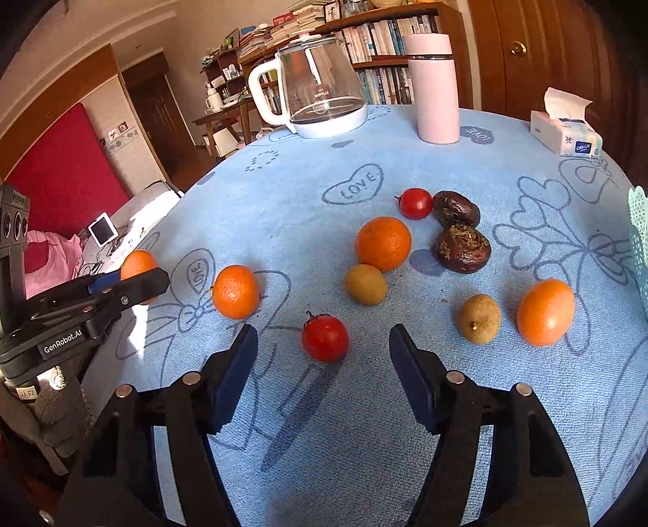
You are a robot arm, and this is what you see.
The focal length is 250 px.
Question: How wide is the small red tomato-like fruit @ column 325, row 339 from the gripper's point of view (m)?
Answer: 0.028m

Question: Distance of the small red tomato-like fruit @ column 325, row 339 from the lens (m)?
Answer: 0.132m

